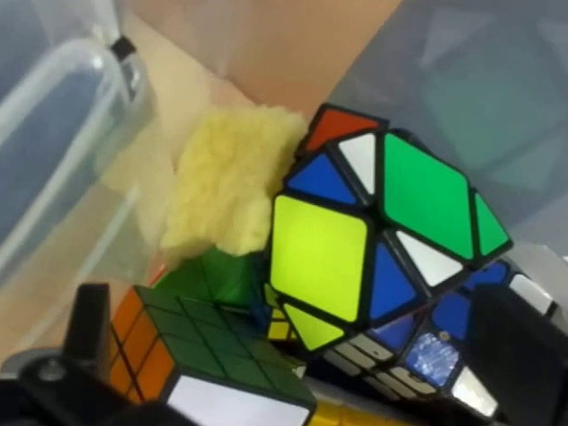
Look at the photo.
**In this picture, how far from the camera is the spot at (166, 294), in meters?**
0.246 meters

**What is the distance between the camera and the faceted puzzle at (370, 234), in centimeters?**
20.0 centimeters

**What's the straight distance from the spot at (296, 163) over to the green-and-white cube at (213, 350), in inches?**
2.6 inches

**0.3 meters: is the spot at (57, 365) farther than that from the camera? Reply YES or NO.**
NO

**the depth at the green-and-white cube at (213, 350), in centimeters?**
21.3 centimeters

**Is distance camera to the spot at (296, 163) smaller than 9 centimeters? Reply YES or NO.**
NO

